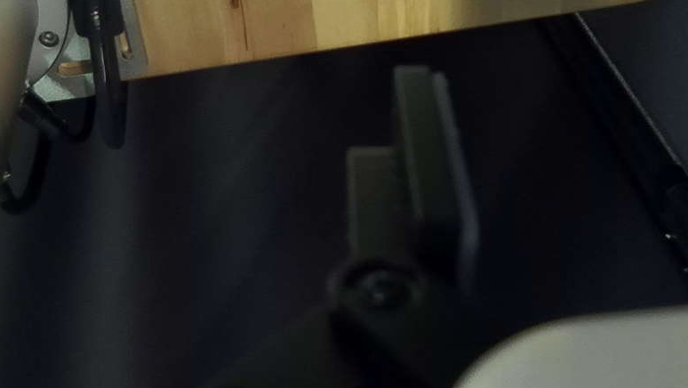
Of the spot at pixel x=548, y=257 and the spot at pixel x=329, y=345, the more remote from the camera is the spot at pixel x=548, y=257.
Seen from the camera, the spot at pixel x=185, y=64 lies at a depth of 51.4 cm.
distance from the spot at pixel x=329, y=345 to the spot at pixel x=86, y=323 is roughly 57.6 cm
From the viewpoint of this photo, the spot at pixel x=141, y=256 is 68.1 cm away.
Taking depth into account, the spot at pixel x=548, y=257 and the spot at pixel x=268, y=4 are 30.2 cm apart.
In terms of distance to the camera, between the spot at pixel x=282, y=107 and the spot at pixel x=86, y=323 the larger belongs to the spot at pixel x=282, y=107.
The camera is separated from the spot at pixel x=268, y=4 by 49.7 cm.
